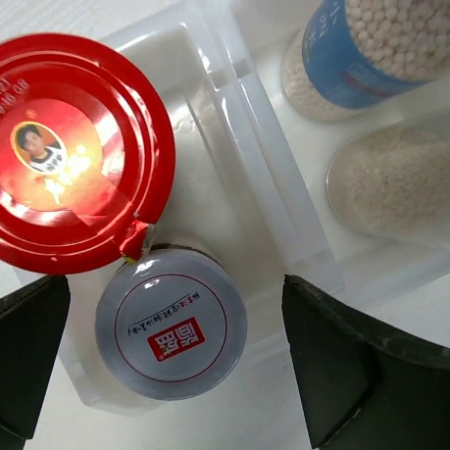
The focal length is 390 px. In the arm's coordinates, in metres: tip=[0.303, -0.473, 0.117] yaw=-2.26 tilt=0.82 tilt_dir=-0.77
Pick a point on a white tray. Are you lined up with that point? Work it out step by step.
White tray: at (265, 186)
Spot straight below the gripper: (173, 282)
Error right in the picture ≈ 0.039 m
Error up in the picture ≈ 0.037 m
Picture right, in the arm's axes = (cos(yaw), sin(yaw)) = (cos(-2.26), sin(-2.26)) = (-0.636, -0.772)
Picture up, in the arm's axes = (-sin(yaw), cos(yaw)) = (0.772, -0.636)
Move = error right · picture right + error up · picture up = 0.039 · (-0.636, -0.772) + 0.037 · (0.772, -0.636) = (0.004, -0.054) m
Goal = tip + move = (0.303, -0.473) + (0.004, -0.054) = (0.307, -0.527) m
Length of the move = √(0.004² + (-0.054)²) = 0.054 m
Lined up (within 0.02 m)? 0.054 ≥ 0.02, so no
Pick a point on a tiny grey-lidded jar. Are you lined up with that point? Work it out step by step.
Tiny grey-lidded jar: at (170, 322)
Spot straight below the gripper: (173, 282)
Error right in the picture ≈ -0.001 m
Error up in the picture ≈ -0.015 m
Picture right, in the arm's axes = (cos(yaw), sin(yaw)) = (cos(-2.26), sin(-2.26)) = (-0.636, -0.772)
Picture up, in the arm's axes = (-sin(yaw), cos(yaw)) = (0.772, -0.636)
Move = error right · picture right + error up · picture up = -0.001 · (-0.636, -0.772) + (-0.015) · (0.772, -0.636) = (-0.011, 0.010) m
Goal = tip + move = (0.303, -0.473) + (-0.011, 0.010) = (0.292, -0.463) m
Length of the move = √((-0.011)² + 0.010²) = 0.015 m
Lined up (within 0.02 m)? 0.015 < 0.02, so yes
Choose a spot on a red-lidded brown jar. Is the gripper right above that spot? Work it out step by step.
Red-lidded brown jar: at (52, 152)
Spot straight below the gripper: (173, 282)
Error right in the picture ≈ -0.034 m
Error up in the picture ≈ 0.042 m
Picture right, in the arm's axes = (cos(yaw), sin(yaw)) = (cos(-2.26), sin(-2.26)) = (-0.636, -0.772)
Picture up, in the arm's axes = (-sin(yaw), cos(yaw)) = (0.772, -0.636)
Move = error right · picture right + error up · picture up = -0.034 · (-0.636, -0.772) + 0.042 · (0.772, -0.636) = (0.054, 0.000) m
Goal = tip + move = (0.303, -0.473) + (0.054, 0.000) = (0.357, -0.473) m
Length of the move = √(0.054² + 0.000²) = 0.054 m
Lined up (within 0.02 m)? 0.054 ≥ 0.02, so no
